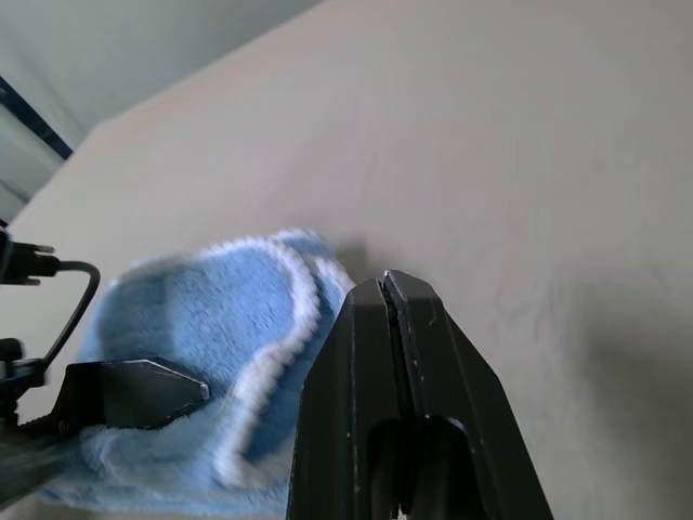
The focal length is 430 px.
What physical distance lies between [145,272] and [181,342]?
41 mm

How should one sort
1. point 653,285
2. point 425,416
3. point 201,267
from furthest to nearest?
point 201,267 > point 653,285 > point 425,416

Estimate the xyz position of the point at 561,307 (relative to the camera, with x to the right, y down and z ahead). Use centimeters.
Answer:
(7.8, 1.7, 15.4)

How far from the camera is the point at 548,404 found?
0.446 ft

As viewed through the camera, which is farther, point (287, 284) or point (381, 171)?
point (381, 171)

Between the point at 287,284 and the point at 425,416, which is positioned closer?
the point at 425,416

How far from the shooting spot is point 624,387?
129 mm

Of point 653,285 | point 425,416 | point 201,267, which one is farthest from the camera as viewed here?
point 201,267

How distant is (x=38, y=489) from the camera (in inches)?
6.88

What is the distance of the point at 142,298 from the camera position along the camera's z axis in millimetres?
209

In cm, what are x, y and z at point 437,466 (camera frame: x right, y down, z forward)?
(1.4, 3.0, 6.1)

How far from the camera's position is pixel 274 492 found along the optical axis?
5.12 inches

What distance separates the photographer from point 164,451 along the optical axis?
0.553 feet

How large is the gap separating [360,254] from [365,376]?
0.525 ft

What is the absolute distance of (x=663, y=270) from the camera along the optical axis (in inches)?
5.70

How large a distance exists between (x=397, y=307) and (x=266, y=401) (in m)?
0.084

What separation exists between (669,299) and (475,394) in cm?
11.4

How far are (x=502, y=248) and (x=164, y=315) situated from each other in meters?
0.160

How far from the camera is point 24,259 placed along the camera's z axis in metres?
0.191

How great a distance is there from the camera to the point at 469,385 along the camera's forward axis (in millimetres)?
64

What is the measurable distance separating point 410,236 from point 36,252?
177 millimetres

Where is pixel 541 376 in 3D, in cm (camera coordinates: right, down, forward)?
(6.6, 3.9, 14.2)

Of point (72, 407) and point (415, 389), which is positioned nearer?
point (415, 389)
